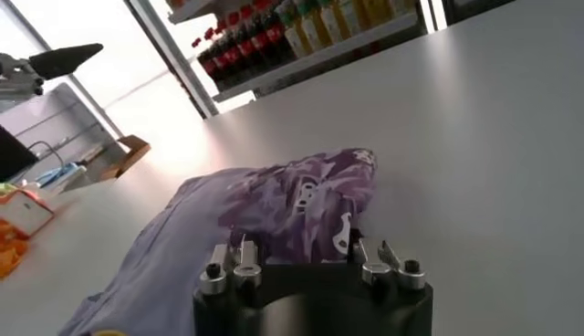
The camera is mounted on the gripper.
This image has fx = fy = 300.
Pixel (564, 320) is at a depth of 0.136 meters.
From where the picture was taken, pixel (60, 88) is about 2.736 meters away.
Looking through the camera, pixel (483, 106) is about 0.279 meters away.
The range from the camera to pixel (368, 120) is 0.363 meters.
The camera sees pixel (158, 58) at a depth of 2.152 meters.
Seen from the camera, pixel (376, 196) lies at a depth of 0.257 meters.
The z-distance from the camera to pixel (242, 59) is 1.216 meters.
